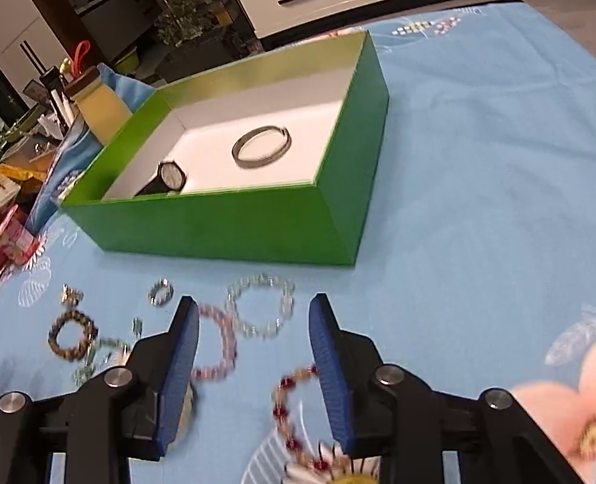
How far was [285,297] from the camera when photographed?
0.791 feet

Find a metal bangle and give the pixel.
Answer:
[260,146]

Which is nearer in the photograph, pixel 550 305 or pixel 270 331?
pixel 550 305

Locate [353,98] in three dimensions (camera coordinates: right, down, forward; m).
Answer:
(0.039, -0.096, 0.238)

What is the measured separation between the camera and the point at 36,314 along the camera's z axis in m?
0.34

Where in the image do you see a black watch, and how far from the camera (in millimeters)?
[165, 178], 357 millimeters

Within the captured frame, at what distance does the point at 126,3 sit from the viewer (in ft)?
9.30

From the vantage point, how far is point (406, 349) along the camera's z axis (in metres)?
0.19

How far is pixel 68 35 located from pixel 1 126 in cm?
214.6

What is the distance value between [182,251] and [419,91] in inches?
10.53

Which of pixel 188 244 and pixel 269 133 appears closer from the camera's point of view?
pixel 188 244

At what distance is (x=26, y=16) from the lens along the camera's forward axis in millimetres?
1804

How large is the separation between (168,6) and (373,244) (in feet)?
6.88

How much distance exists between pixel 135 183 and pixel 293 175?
197 millimetres

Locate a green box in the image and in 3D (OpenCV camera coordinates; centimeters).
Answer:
(237, 234), at (-4.0, -0.5, 24.3)

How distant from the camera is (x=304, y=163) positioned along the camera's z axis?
32.3 centimetres

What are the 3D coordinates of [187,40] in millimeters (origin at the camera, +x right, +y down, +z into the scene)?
(-606, -1136, 1812)

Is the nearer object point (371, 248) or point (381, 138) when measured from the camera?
point (371, 248)

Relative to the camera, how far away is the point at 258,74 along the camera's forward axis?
14.29 inches

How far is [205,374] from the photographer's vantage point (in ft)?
0.73
